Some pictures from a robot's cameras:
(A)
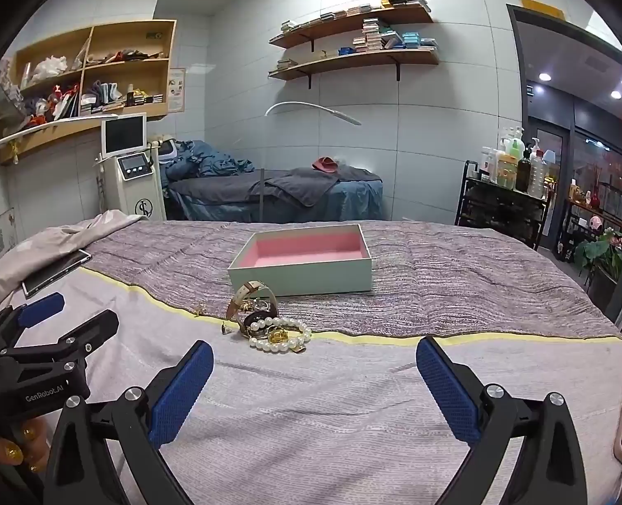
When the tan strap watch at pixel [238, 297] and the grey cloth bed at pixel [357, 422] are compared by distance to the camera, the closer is the grey cloth bed.
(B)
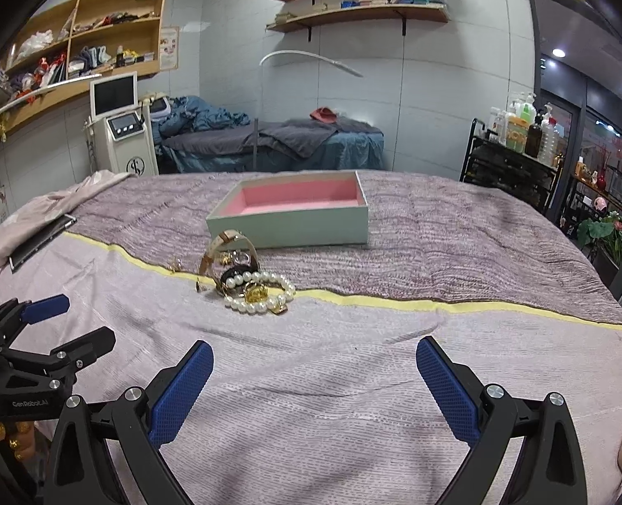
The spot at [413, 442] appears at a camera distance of 11 cm.
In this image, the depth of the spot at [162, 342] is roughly 19 cm.
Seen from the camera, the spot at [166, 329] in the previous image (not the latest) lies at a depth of 28 cm.
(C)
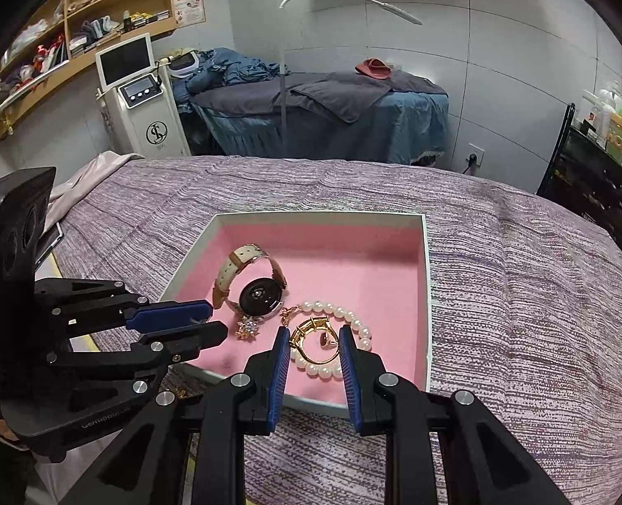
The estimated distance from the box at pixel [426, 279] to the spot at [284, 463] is 15 cm.
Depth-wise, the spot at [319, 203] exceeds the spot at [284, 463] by 18 cm.
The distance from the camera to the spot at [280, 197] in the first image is 106 cm.
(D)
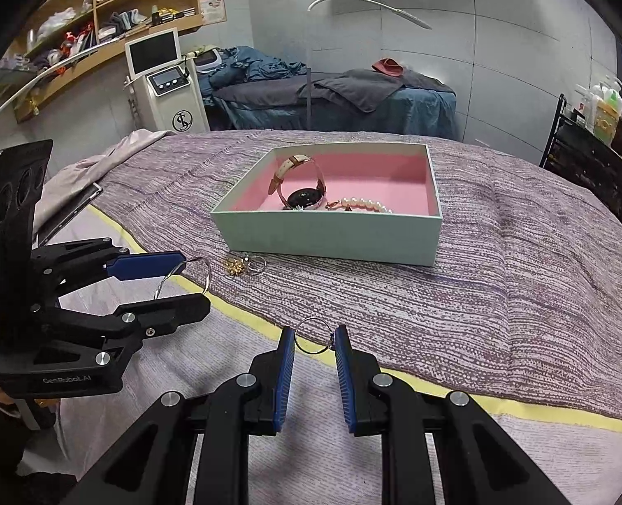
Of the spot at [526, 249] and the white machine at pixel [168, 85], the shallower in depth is the spot at [526, 249].
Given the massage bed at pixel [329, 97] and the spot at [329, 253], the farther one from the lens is the massage bed at pixel [329, 97].
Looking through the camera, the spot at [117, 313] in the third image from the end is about 21 cm away.
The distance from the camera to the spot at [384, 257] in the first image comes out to 42 cm.
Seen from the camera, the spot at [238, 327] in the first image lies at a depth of 29 cm.
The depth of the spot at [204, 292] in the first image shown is 38 cm.
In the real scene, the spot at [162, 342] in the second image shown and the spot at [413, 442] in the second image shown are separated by 21 cm, point to point.
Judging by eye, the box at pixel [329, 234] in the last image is 20 cm from the camera.
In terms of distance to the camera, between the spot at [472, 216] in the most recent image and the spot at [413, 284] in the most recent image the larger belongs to the spot at [472, 216] in the most recent image.
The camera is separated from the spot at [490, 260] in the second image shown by 25 cm.
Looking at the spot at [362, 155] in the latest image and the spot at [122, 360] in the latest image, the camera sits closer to the spot at [122, 360] in the latest image.
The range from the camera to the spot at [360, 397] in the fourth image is 7 cm.
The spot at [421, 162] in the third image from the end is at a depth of 128 cm.
